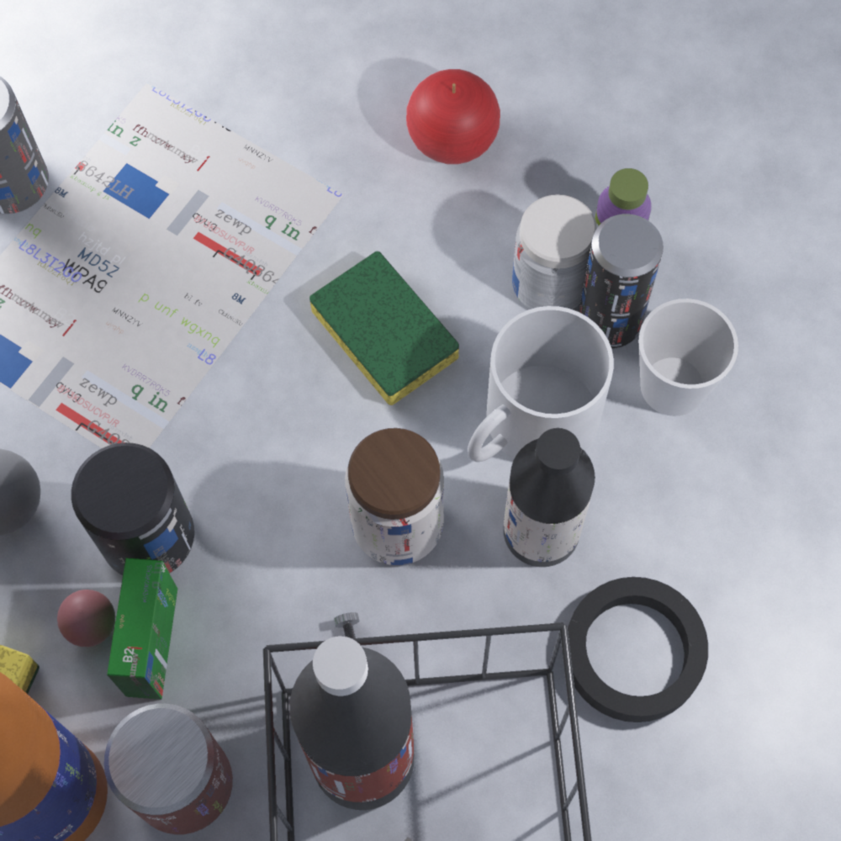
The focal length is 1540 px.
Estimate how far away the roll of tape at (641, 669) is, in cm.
114.7
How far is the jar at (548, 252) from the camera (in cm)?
120.7
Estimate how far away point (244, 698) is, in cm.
115.6
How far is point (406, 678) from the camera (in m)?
1.161
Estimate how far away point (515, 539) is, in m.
1.163
